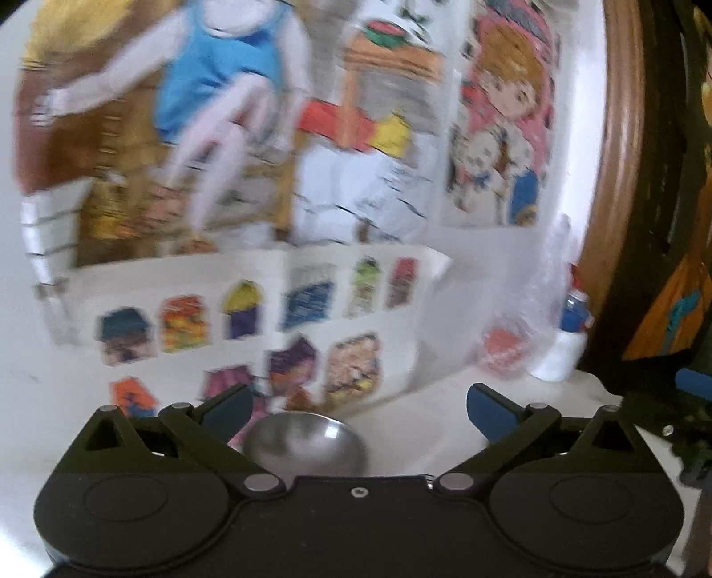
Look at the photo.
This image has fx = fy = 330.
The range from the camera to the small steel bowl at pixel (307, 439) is 12.9 in.
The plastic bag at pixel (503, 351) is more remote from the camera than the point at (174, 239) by 10.5 in.
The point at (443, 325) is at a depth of 17.9 in.
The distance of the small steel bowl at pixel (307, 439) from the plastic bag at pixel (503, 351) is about 12.9 in.
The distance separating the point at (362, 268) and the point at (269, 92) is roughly 7.4 in.
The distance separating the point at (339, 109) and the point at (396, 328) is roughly 10.1 in.
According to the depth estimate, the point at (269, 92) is 8.1 in from the camera.
